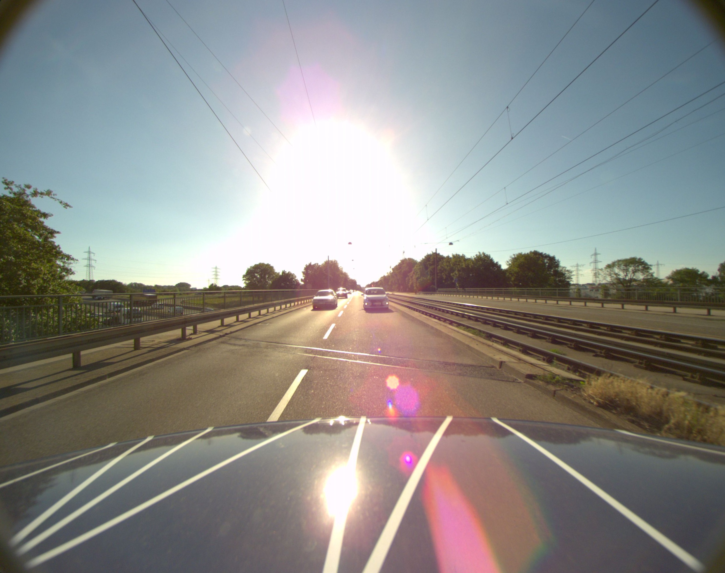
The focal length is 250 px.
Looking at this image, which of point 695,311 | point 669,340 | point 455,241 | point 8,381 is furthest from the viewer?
point 455,241

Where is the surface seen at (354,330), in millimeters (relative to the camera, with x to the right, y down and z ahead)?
(-353, 1564, 9754)

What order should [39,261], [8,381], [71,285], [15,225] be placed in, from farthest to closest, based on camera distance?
[71,285], [39,261], [15,225], [8,381]

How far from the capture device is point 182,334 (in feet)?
24.8

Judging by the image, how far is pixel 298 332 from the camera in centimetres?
972

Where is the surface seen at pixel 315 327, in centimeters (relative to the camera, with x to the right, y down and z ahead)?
(-205, 160, 1066)

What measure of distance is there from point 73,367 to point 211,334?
4261 mm

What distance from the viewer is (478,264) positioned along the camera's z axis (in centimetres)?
5211

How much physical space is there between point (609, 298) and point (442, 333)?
71.8 ft

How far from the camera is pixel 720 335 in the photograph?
25.5ft

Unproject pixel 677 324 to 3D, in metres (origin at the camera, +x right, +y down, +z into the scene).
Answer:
(12.49, 1.39, 10.15)

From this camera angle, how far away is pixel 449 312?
14.1 metres

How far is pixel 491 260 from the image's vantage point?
184 feet

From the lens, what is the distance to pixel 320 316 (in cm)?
1469

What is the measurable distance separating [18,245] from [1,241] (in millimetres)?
359

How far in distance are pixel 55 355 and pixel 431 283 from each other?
243ft

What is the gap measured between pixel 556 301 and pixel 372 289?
1951cm

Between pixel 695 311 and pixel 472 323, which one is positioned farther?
pixel 695 311

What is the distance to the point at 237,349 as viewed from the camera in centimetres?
729

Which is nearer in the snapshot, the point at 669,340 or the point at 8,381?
the point at 8,381

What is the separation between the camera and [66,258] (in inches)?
365

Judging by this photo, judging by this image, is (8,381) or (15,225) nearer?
(8,381)

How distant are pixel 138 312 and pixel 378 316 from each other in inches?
411
